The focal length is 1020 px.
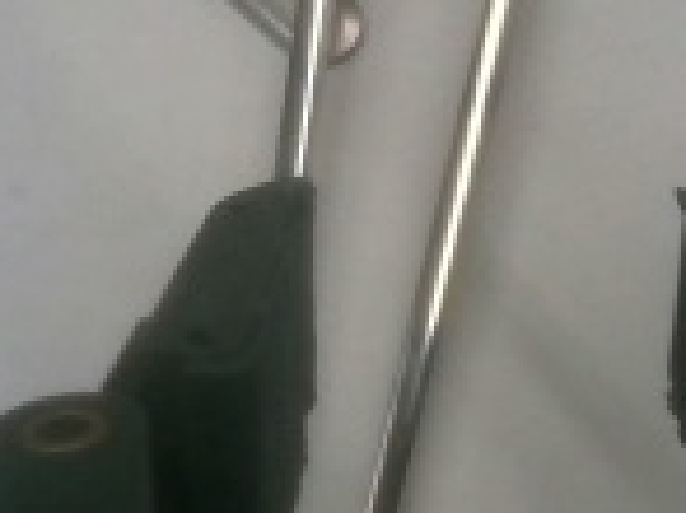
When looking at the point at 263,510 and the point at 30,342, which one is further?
the point at 30,342

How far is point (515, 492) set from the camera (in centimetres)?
14.7

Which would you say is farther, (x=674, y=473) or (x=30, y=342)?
(x=30, y=342)

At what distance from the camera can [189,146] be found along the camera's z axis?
0.545ft

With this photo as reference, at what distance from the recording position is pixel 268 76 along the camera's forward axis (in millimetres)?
166

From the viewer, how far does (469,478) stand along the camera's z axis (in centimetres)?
14.8

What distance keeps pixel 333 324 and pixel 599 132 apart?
0.166ft

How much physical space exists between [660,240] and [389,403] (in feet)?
0.155

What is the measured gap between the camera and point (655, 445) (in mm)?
145

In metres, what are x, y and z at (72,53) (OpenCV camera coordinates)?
(-0.046, -0.035, 0.173)

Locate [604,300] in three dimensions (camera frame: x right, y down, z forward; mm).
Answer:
(39, 7, 149)

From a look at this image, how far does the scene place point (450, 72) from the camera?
0.161 m

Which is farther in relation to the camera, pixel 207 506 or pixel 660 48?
pixel 660 48

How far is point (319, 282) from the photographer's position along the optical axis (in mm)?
158

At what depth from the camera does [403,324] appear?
6.08 inches

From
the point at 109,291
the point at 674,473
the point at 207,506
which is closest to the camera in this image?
the point at 207,506

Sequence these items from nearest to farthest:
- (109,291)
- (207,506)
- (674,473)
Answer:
(207,506) < (674,473) < (109,291)

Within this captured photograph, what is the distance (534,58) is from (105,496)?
11.5 centimetres

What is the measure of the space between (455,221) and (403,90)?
2.3 cm

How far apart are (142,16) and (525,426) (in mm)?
92

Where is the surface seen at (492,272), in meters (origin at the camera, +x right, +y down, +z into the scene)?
(0.023, 0.002, 0.153)

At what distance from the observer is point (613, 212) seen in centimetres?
15.2
